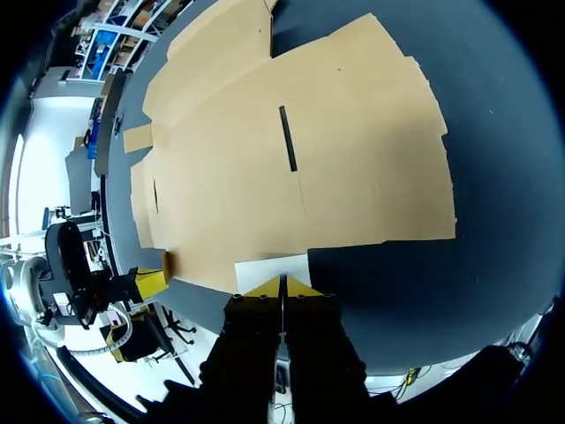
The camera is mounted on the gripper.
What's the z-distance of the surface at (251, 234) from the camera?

approximately 127 millimeters

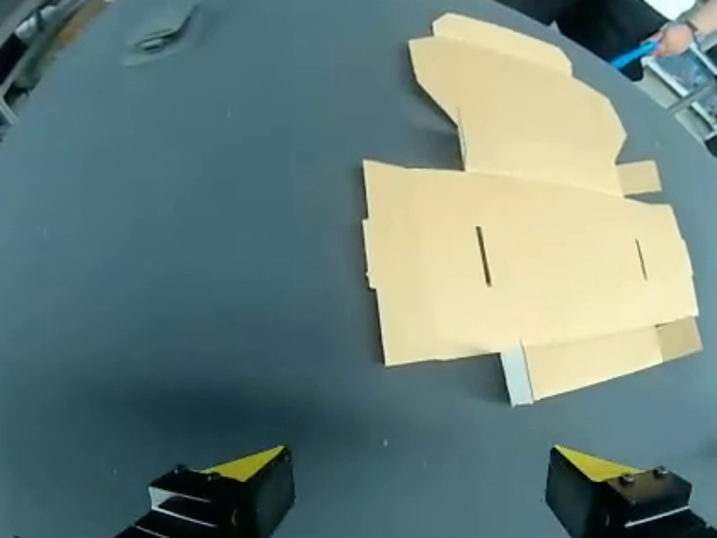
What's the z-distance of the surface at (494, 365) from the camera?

approximately 226 millimeters

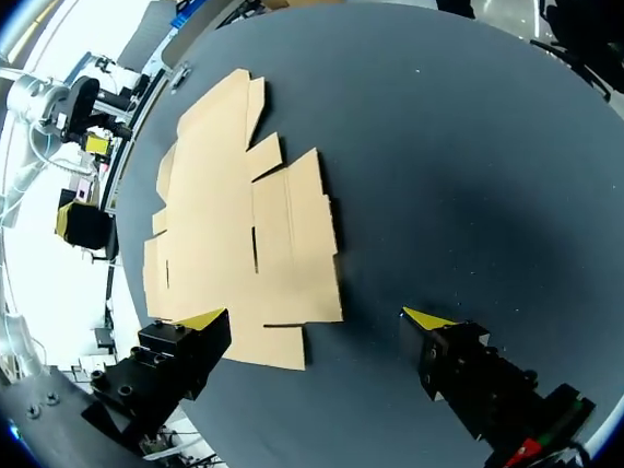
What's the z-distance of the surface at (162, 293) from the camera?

approximately 304 millimeters

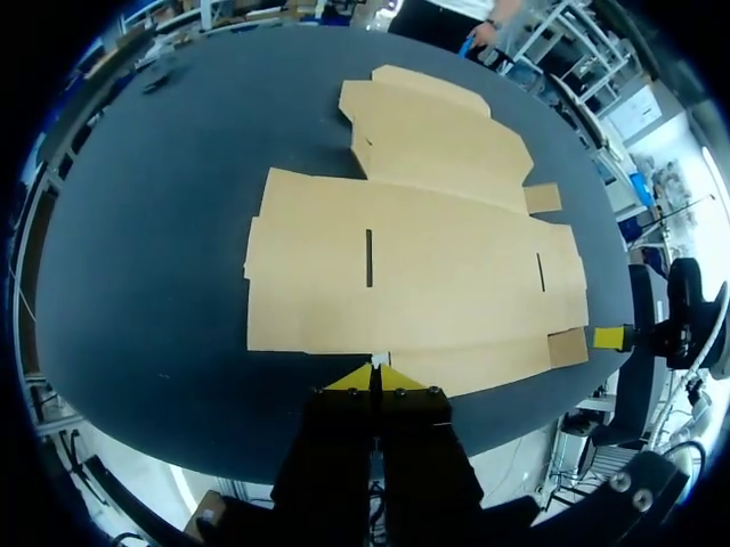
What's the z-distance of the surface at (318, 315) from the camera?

approximately 160 millimeters

